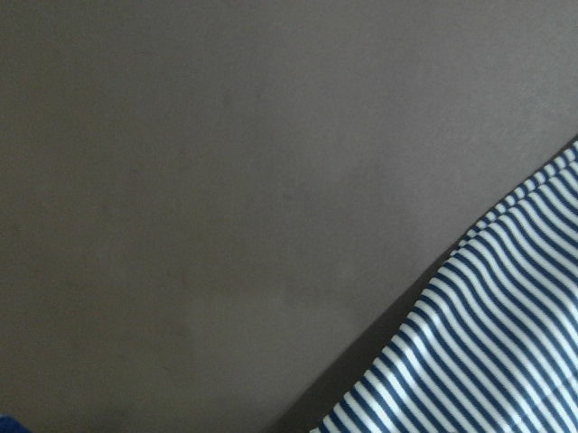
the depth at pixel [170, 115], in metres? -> 0.177 metres
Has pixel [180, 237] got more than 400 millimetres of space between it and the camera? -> No
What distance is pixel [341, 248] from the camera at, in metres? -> 0.188 metres
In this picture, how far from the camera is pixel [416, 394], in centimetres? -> 18.2 centimetres
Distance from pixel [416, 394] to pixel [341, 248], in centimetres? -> 7.1 centimetres
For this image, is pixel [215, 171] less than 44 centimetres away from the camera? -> Yes
